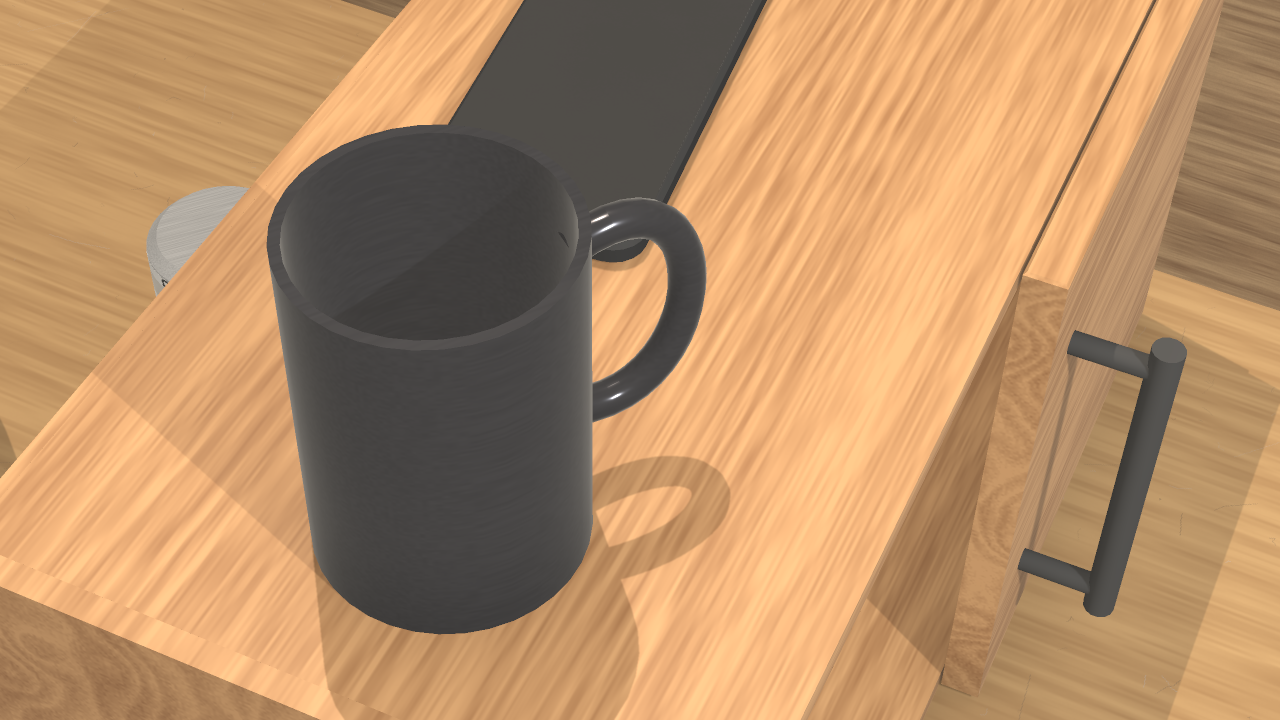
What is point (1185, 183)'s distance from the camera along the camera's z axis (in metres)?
1.111

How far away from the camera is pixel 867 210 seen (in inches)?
26.20

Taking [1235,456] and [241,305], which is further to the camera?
[1235,456]

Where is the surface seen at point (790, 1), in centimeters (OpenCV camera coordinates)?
(5.0, -11.9, 73.3)

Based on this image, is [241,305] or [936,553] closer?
[241,305]

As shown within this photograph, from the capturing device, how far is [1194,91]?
0.821 meters

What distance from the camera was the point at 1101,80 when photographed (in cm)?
70.8

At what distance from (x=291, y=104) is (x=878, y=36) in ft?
1.255

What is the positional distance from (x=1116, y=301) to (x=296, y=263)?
37.7 centimetres

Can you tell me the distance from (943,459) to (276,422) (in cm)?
34.4

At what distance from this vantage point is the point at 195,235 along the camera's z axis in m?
0.769

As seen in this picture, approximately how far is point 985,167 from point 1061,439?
13.8 centimetres

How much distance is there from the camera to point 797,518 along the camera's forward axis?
58.5 cm

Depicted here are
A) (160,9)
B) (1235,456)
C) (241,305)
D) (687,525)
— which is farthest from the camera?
(160,9)

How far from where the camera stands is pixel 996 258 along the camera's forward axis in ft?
2.140

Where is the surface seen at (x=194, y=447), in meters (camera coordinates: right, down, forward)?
(-0.121, 0.024, 0.599)

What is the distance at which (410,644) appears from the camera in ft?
1.823
